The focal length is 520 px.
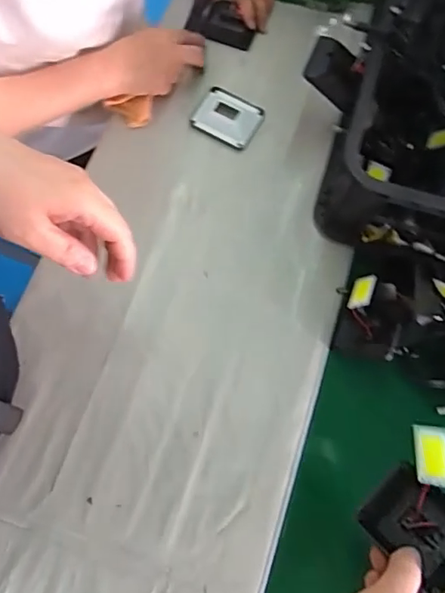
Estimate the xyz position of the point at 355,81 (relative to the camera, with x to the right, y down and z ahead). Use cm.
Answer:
(14.6, -23.9, 56.9)

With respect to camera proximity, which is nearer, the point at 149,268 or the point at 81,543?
the point at 81,543

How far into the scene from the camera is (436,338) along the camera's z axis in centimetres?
59.2

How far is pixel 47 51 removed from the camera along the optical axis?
54.6 cm

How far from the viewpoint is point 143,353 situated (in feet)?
1.88

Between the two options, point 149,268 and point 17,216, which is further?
point 149,268

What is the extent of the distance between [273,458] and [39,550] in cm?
24.4

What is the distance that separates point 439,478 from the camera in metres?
0.43

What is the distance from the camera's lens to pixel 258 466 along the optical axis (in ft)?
1.78

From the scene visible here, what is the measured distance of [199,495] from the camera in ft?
1.78

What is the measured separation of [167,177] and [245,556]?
1.351ft

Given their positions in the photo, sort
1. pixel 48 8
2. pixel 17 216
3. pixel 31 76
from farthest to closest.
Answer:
pixel 31 76 → pixel 48 8 → pixel 17 216

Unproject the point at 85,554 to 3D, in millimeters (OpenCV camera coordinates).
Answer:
(-134, 246, 527)

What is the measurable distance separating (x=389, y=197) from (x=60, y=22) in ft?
1.29

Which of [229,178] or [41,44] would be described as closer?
[41,44]

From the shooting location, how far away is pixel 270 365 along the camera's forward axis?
0.57 meters

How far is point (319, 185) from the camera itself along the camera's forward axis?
0.64 meters

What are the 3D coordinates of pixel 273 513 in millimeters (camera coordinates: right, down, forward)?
(47, 207, 539)

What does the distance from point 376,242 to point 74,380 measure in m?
0.37

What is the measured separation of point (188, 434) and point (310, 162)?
35.3 cm

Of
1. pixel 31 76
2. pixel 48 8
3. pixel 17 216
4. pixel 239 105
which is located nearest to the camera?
pixel 17 216

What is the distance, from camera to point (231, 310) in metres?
0.59

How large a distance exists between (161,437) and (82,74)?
16.79 inches
